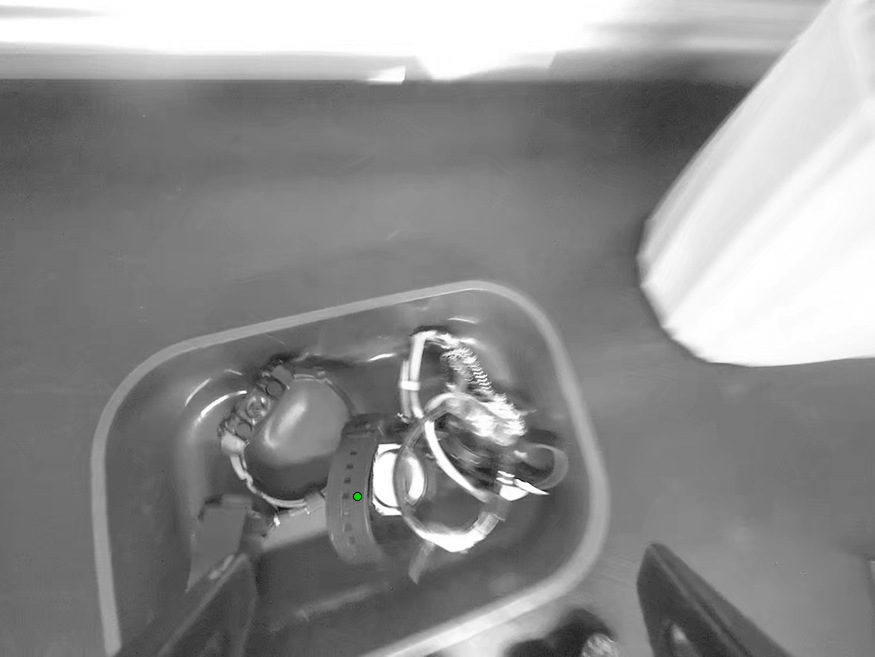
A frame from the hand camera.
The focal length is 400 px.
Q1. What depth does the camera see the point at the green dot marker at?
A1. 0.206m

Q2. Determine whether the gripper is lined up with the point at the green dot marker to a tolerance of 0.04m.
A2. no

